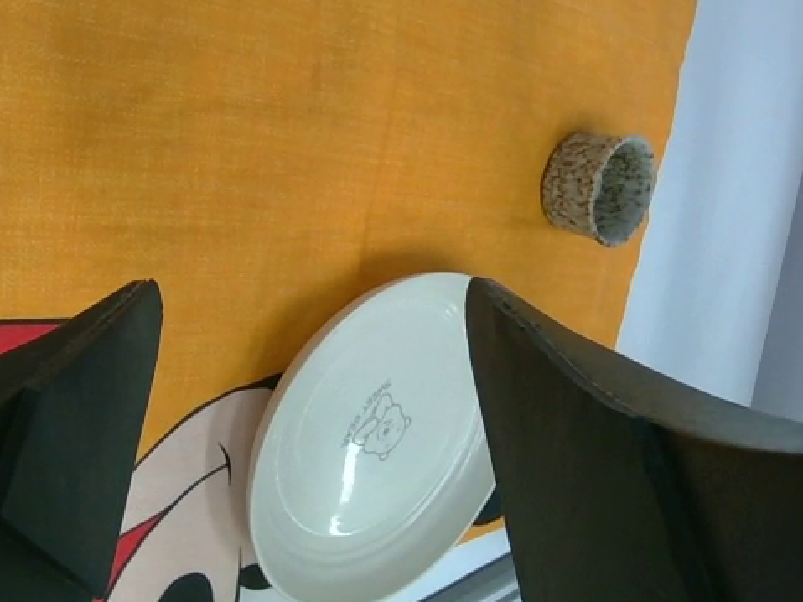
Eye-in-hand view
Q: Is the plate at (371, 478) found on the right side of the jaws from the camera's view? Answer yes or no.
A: Yes.
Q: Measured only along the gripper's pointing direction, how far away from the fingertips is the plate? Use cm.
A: 4.6
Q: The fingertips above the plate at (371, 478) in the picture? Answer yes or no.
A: Yes.
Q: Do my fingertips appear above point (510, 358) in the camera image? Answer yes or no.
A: Yes.
